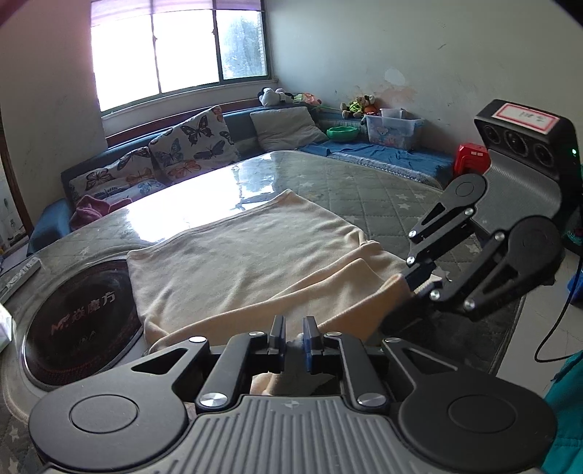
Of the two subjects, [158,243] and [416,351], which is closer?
[416,351]

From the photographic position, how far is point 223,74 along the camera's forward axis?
2.412 meters

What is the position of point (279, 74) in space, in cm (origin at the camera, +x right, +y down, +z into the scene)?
(-15.1, -213.6, 265.5)

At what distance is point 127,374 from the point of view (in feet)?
0.208

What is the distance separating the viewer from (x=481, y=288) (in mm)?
140

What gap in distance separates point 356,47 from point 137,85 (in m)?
2.082

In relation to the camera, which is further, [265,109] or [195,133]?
[265,109]

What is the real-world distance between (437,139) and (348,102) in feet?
3.068

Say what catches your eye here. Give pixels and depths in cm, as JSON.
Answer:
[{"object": "cream garment", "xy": [247, 263], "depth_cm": 30.5}, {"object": "round black hotplate", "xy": [76, 324], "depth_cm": 24.7}, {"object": "grey quilted table cover", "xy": [371, 190], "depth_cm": 46.4}]

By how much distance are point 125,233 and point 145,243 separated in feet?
0.279

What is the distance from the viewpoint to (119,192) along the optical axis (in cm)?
138.0

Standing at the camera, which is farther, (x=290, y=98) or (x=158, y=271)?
(x=290, y=98)

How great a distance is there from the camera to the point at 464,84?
1.365 meters

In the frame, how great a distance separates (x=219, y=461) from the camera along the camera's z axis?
0.038m

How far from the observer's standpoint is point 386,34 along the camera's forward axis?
155.8 cm

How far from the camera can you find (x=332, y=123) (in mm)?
2249

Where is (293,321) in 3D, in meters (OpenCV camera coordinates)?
(0.001, 0.053, 0.220)

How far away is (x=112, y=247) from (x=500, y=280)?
1.661 ft
